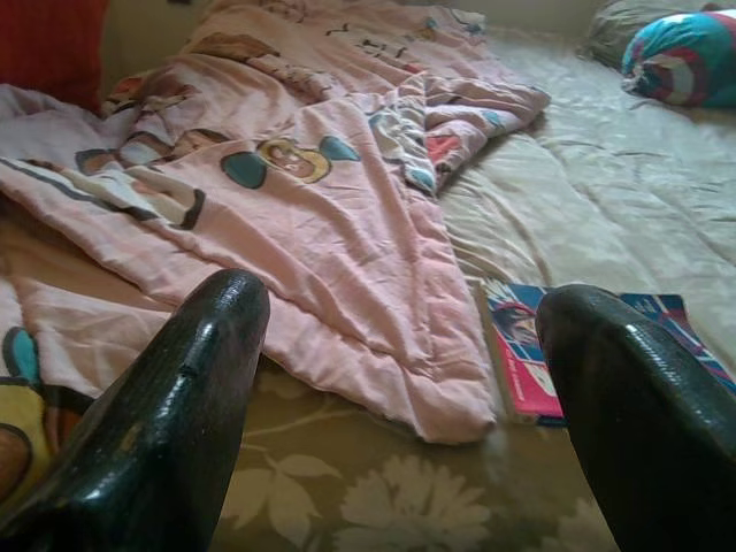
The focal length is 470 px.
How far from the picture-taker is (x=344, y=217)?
1.408 feet

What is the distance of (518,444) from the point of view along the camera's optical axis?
330 mm

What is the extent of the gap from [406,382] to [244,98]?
1.689ft

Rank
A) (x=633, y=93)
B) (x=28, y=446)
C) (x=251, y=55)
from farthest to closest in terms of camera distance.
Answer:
(x=633, y=93) → (x=251, y=55) → (x=28, y=446)

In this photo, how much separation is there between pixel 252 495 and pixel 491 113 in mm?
651

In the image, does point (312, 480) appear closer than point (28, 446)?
No

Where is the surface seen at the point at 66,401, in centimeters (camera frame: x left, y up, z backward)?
(15.0, -6.3, -23.0)

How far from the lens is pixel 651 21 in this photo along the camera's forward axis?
1.176m

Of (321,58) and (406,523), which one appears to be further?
(321,58)

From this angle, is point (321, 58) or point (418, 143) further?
point (321, 58)

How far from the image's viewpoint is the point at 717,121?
1.009 metres

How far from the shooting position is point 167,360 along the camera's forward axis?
64 mm

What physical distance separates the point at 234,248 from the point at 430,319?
6.52 inches

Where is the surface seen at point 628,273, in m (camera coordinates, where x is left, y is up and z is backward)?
(-0.297, 0.003, -0.517)

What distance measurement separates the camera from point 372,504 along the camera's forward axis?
0.306 meters

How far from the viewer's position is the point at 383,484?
0.309m

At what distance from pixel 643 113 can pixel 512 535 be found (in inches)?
38.91

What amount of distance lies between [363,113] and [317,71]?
0.237 metres

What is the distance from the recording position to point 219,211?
1.222 feet

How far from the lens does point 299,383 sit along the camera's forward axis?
1.077ft

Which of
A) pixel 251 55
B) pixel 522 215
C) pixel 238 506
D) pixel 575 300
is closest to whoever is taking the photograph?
pixel 575 300

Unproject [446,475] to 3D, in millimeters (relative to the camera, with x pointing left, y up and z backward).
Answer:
(-55, -137, -316)

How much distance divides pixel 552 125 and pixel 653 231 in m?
0.334
